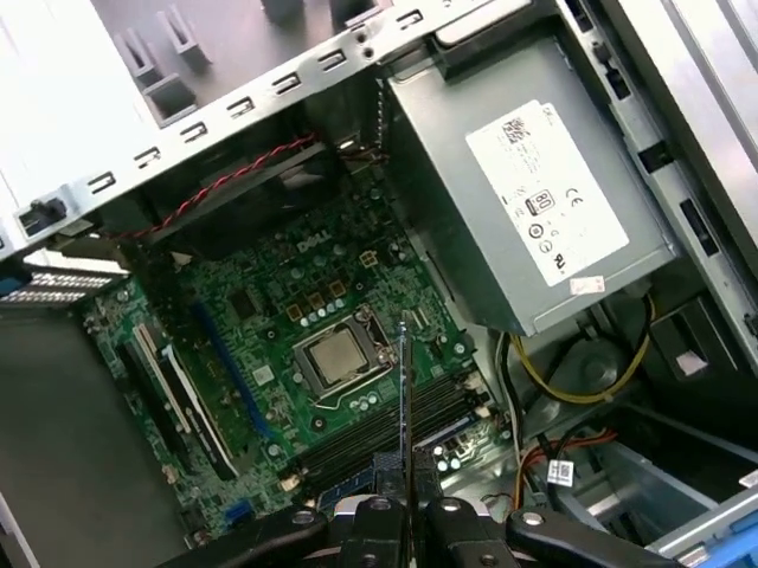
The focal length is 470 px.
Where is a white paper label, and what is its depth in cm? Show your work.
Pixel: (527, 154)
Opposite edges: (506, 116), (589, 265)
Size in pixels = sqrt((589 - 506)**2 + (265 - 116)**2) = 171 px
True size ~ 7.7 cm
Distance = focal length * true size / size in pixels = 470 * 7.7 / 171 = 21.2 cm
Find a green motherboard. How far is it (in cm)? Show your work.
Pixel: (277, 330)
Opposite edges: (133, 411), (424, 262)
Size in pixels = sqrt((424 - 133)**2 + (411 - 262)**2) = 327 px
True size ~ 24.3 cm
Distance = focal length * true size / size in pixels = 470 * 24.3 / 327 = 34.9 cm
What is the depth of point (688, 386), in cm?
28.3
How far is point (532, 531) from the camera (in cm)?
10.0
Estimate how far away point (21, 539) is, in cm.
19.8
